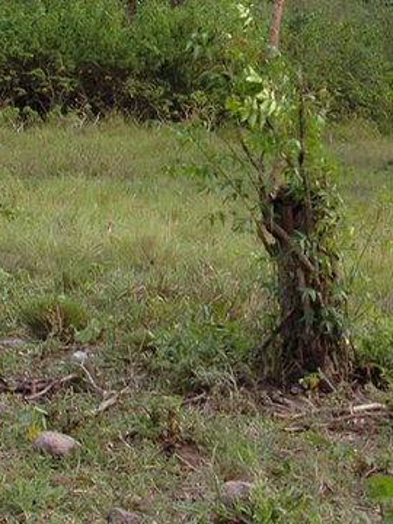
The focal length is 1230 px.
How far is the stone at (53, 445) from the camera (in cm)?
392.6
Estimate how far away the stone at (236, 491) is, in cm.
346.8
